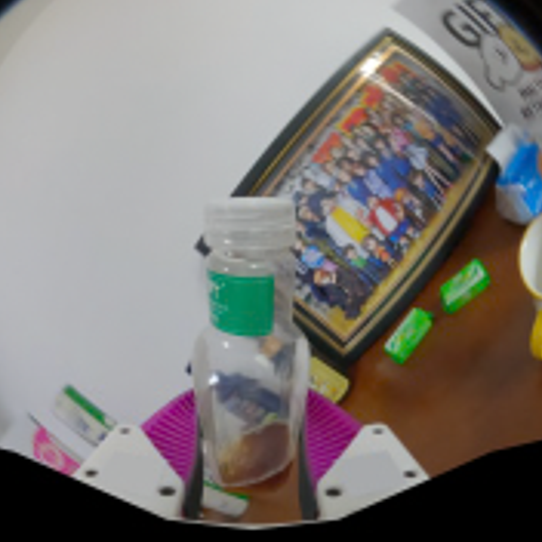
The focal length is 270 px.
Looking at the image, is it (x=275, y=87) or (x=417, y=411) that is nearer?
(x=417, y=411)

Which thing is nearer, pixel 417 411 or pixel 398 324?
pixel 417 411

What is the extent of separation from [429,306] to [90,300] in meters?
0.702

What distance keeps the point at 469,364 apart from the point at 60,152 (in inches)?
34.26

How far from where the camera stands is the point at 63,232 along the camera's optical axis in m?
0.496

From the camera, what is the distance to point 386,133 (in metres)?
0.378

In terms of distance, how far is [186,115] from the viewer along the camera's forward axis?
17.60 inches

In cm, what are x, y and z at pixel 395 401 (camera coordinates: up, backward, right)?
(-17.2, -30.1, 17.1)

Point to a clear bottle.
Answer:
(250, 343)

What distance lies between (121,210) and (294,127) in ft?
1.242

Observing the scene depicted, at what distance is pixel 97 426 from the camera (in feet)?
0.972

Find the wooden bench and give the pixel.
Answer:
[494, 404]

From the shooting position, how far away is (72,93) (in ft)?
1.342

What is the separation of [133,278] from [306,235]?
371mm

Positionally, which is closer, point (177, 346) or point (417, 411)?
point (417, 411)

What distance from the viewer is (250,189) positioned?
1.343 feet

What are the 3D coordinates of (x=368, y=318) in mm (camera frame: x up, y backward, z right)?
(-79, -430, 165)

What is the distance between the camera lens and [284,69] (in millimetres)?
418

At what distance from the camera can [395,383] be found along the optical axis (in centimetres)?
32.7
